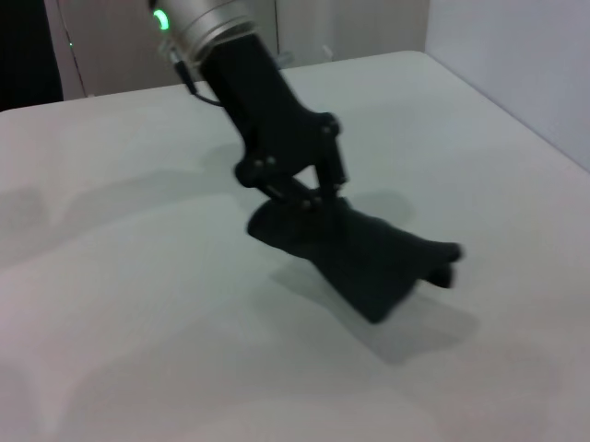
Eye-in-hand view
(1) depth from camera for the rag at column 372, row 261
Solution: Approx. 36.3cm
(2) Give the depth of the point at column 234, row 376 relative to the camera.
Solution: Approx. 37.8cm
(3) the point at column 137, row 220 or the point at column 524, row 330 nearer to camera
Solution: The point at column 524, row 330
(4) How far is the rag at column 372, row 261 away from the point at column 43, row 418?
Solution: Approx. 23.1cm
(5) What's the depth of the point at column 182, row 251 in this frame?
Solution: Approx. 47.7cm
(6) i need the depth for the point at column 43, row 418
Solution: Approx. 35.5cm
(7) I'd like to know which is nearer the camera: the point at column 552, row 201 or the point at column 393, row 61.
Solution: The point at column 552, row 201
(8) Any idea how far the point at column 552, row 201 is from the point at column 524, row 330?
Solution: Approx. 17.0cm
